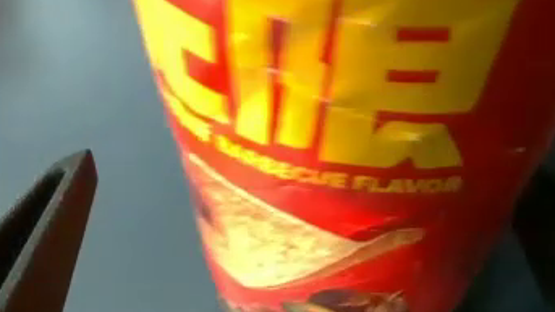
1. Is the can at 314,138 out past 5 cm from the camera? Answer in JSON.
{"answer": true}
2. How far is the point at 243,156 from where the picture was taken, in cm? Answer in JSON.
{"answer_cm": 7.4}
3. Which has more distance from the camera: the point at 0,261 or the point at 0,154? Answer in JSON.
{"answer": "point at 0,154"}
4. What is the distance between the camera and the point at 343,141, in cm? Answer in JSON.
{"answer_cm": 6.6}
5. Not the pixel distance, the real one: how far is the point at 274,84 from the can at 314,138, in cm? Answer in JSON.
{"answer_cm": 0.9}
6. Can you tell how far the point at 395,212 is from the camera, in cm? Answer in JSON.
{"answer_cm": 7.7}
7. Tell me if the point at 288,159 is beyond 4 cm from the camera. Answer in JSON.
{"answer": true}
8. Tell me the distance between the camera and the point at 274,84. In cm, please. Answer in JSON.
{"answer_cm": 6.2}
